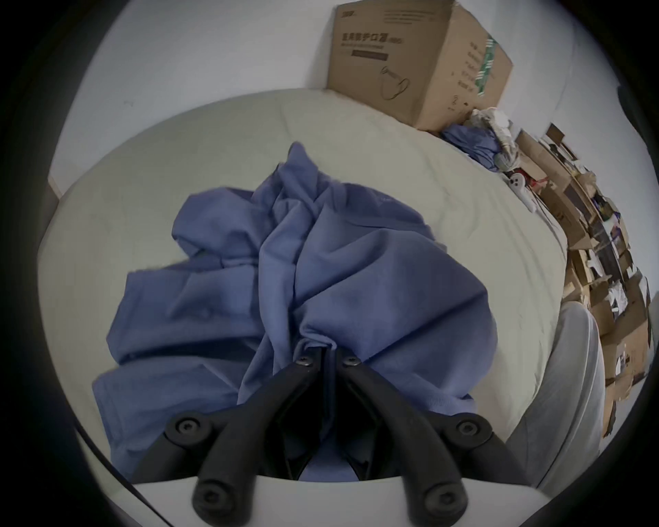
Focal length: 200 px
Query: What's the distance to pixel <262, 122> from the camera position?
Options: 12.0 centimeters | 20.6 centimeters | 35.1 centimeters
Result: 35.1 centimeters
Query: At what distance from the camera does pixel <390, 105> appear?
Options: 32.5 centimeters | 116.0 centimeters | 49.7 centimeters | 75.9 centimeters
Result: 49.7 centimeters
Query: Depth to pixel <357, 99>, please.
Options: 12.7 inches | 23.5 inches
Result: 23.5 inches
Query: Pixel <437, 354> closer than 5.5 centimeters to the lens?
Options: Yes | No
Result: No
